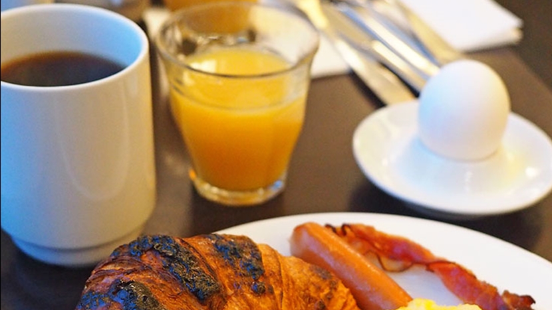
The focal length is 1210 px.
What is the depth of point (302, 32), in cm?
66.5
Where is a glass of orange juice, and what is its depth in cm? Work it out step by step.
Pixel: (238, 94)
Opposite edges: (235, 2), (243, 204)
Span in the image = √((243 − 235)² + (204 − 2)²) = 202 px
Actual span ≈ 10.6 cm
Depth = focal length × actual span / span in the image = 1210 × 10.6 / 202 = 63.5 cm
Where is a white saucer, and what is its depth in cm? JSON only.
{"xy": [451, 177], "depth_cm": 64.6}
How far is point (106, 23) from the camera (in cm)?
56.3
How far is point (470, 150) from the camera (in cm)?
64.7
